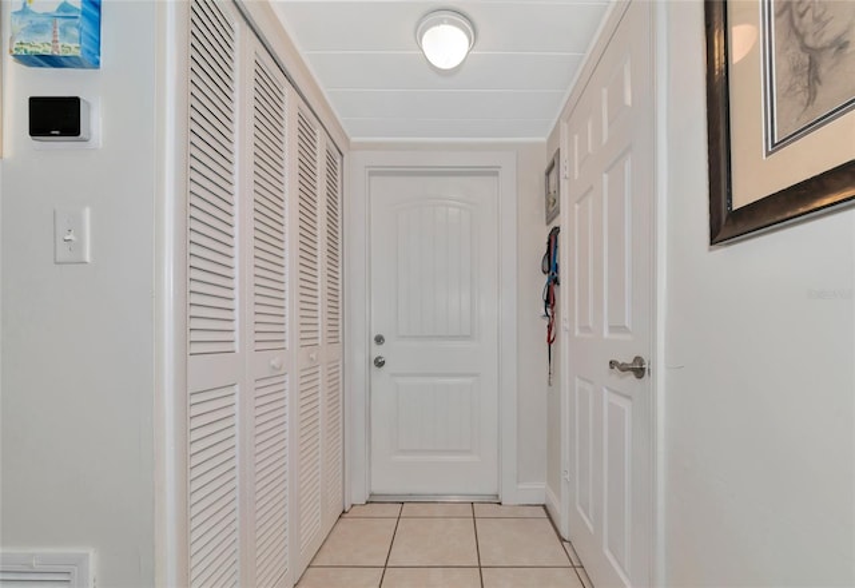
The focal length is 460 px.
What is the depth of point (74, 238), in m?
0.949
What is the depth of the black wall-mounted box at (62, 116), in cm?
92.9
